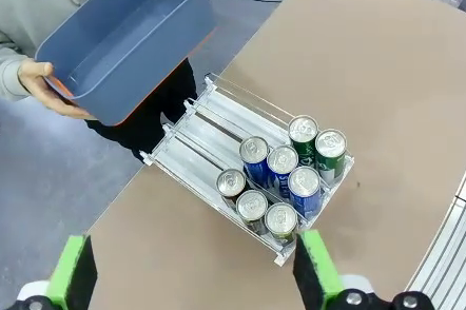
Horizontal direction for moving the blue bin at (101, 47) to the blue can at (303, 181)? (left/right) Right.
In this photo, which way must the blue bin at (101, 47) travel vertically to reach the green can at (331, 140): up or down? Down.
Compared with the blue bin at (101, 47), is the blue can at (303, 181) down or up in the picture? Down.
